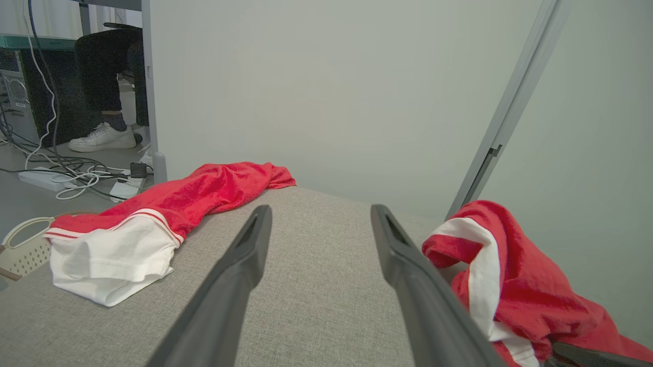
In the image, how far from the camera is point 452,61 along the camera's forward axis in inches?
23.38

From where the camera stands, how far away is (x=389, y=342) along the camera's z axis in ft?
0.720

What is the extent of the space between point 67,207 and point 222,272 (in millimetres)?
1128

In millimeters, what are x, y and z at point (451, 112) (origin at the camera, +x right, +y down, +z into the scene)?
(324, -167, 639)

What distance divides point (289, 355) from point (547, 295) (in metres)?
0.236

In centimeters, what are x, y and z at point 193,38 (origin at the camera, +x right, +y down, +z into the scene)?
(-34.5, -36.4, 64.6)

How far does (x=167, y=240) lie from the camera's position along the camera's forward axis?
261 millimetres

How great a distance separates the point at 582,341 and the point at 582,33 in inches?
26.70

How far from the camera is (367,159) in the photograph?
28.10 inches

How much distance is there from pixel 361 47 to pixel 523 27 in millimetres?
369

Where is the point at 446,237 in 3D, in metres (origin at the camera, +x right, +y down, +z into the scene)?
(0.133, 0.066, 0.274)

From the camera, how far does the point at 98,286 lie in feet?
0.700

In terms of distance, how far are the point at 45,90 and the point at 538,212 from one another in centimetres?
189.4

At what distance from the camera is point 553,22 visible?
534mm

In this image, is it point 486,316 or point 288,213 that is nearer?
point 486,316

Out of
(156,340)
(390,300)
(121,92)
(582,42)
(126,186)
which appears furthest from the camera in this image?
(121,92)

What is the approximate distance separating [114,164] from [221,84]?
0.877 metres

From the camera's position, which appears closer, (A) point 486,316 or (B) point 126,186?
(A) point 486,316

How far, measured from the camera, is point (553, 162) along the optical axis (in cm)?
64.6

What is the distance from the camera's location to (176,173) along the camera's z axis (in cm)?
82.1

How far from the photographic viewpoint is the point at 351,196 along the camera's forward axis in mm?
759

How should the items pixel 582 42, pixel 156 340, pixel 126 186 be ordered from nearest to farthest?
pixel 156 340 < pixel 582 42 < pixel 126 186

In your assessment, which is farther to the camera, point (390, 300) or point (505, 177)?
point (505, 177)
